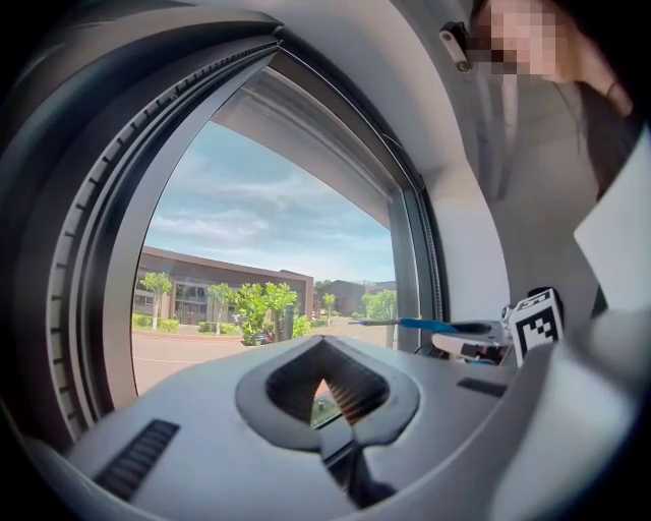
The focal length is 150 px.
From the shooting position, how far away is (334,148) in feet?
1.609

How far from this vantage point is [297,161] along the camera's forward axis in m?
0.426

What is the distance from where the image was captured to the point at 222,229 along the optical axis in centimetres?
29.6

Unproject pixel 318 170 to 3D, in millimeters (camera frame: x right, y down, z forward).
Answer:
(-18, -307, 475)

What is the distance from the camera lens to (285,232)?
392 millimetres

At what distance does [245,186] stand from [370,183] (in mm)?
540

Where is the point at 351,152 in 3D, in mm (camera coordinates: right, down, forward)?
(106, -423, 517)

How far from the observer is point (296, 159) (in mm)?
423

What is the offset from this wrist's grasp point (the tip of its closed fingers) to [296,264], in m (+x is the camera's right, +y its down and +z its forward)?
(-0.082, -0.045, 0.295)

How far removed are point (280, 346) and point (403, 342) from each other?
2.141 feet

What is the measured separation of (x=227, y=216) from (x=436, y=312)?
2.453 feet

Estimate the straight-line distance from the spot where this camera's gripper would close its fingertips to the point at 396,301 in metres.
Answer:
0.624

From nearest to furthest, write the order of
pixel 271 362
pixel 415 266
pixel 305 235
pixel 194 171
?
pixel 271 362, pixel 194 171, pixel 305 235, pixel 415 266

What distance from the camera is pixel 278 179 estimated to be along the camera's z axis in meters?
0.388

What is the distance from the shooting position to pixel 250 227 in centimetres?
33.6

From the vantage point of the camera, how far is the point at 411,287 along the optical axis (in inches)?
23.08

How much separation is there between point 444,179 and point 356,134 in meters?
0.500

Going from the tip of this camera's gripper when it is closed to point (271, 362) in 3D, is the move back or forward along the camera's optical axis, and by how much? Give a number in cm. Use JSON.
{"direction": "back", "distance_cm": 4.3}

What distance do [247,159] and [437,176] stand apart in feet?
2.737

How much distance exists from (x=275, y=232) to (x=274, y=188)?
123 millimetres

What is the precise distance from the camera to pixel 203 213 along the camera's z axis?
0.270 metres

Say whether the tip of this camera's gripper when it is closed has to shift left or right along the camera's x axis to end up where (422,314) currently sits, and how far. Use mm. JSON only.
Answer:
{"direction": "right", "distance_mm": 383}

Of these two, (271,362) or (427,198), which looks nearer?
(271,362)

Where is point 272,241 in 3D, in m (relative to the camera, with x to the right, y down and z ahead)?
(-0.130, -0.048, 0.368)

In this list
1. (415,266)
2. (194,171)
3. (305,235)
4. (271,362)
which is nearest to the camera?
(271,362)

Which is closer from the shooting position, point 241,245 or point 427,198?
point 241,245

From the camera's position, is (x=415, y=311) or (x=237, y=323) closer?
(x=237, y=323)
